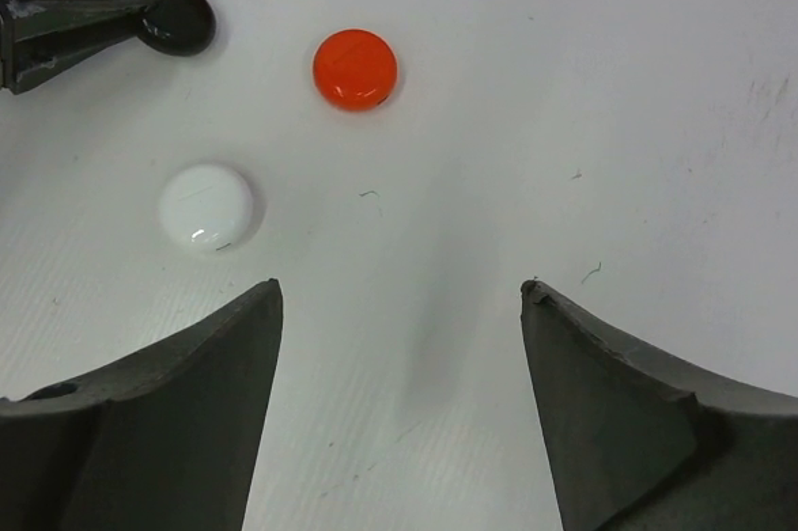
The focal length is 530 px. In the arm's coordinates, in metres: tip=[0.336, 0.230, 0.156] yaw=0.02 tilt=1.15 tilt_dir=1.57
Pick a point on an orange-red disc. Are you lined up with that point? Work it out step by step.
Orange-red disc: pixel (355, 63)
Going straight down, the gripper lands at: (389, 330)
Gap right in the picture ~ -0.021 m
Gap up in the picture ~ 0.147 m
Picture right, in the arm's axes = (cos(yaw), sin(yaw)) = (cos(0.02), sin(0.02)) = (1.000, 0.020)
Picture up, in the arm's axes = (-sin(yaw), cos(yaw)) = (-0.020, 1.000)
Move = gap right * picture right + gap up * picture up = -0.021 * (1.000, 0.020) + 0.147 * (-0.020, 1.000) = (-0.024, 0.147) m
New position = tip + move = (0.336, 0.230) + (-0.024, 0.147) = (0.312, 0.377) m
Length of the move = sqrt((-0.024)**2 + 0.147**2) = 0.149 m
Lined up (within 0.02 m)? 0.149 >= 0.02, so no
